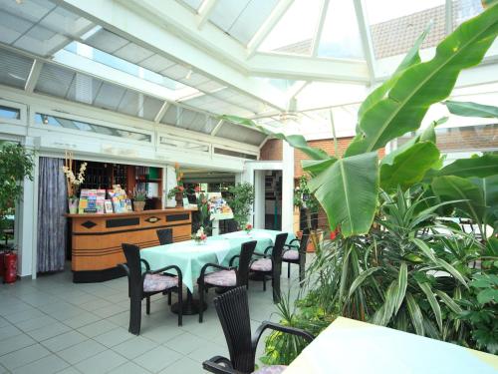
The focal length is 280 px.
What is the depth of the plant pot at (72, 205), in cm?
518.4
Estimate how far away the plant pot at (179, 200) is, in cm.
721.5
